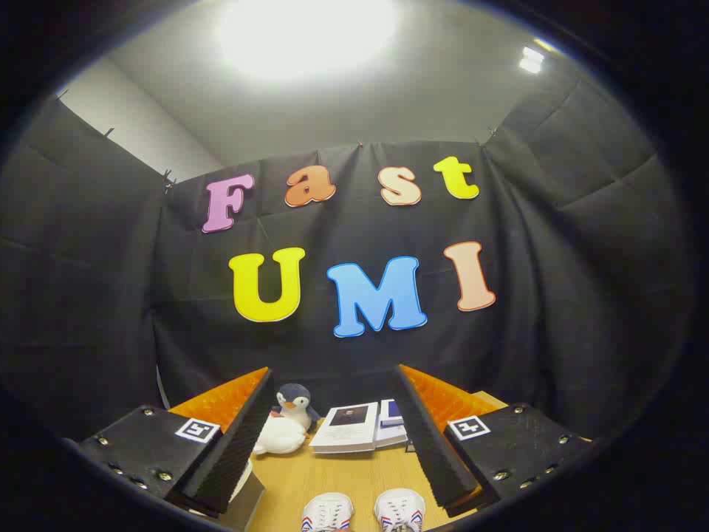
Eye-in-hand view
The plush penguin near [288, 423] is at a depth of 51.3 cm.
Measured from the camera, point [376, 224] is 97.7 cm away.
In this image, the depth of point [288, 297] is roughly 89.7 cm.
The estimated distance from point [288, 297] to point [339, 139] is 216.4 cm.
